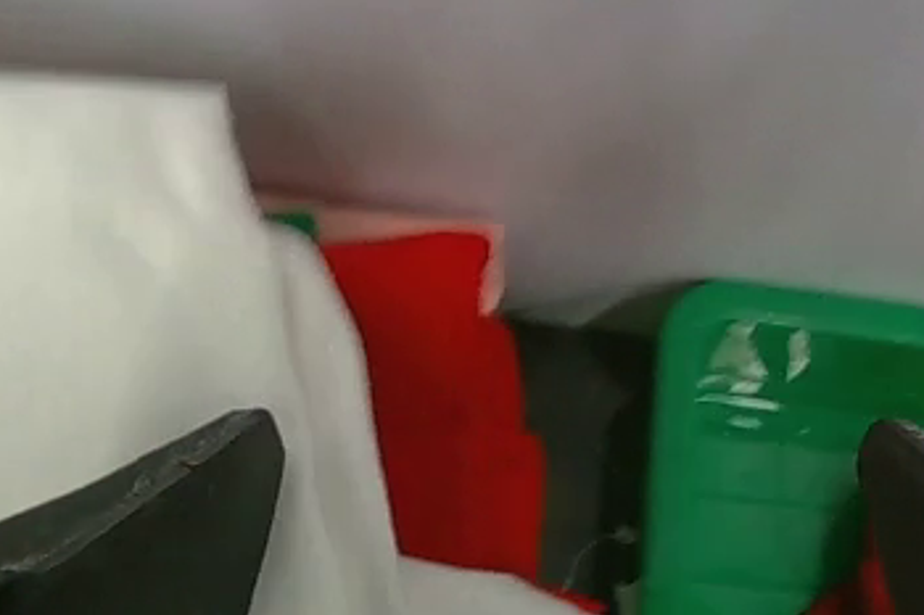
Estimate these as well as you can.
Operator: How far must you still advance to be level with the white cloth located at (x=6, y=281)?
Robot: About 2.7 cm
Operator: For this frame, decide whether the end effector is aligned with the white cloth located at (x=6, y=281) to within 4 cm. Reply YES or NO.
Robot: NO
